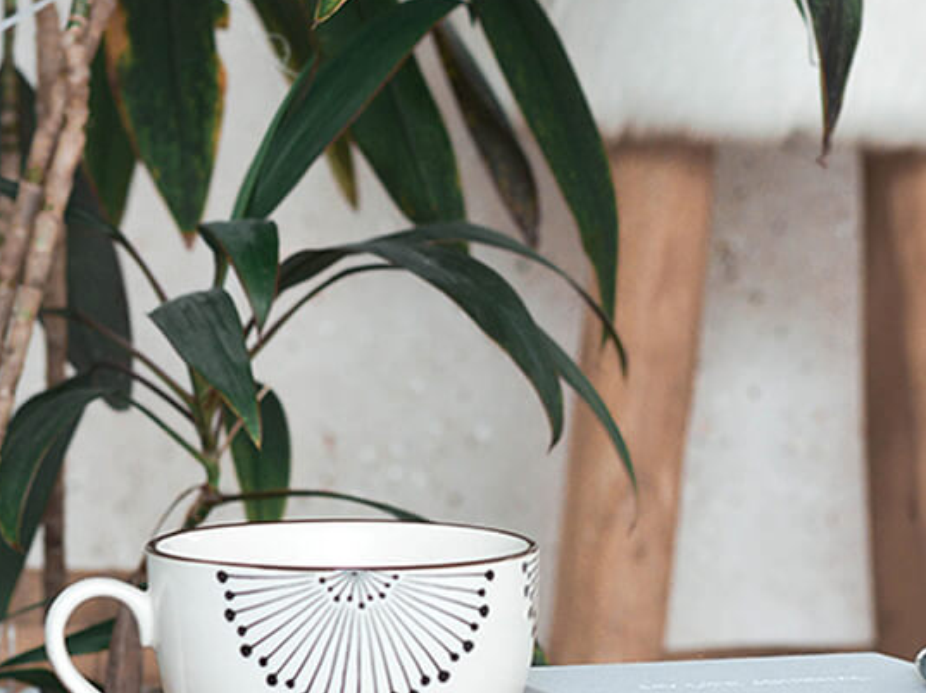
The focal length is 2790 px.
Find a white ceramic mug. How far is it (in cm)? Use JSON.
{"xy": [328, 659], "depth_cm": 78.6}
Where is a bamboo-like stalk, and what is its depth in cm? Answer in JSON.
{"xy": [42, 211], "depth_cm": 106.7}
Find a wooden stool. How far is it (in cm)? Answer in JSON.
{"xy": [921, 223], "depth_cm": 154.3}
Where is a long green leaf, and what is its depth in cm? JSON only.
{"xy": [537, 81], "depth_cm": 111.5}
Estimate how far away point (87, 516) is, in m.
1.92
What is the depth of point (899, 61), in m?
1.45
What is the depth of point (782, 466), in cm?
193.9
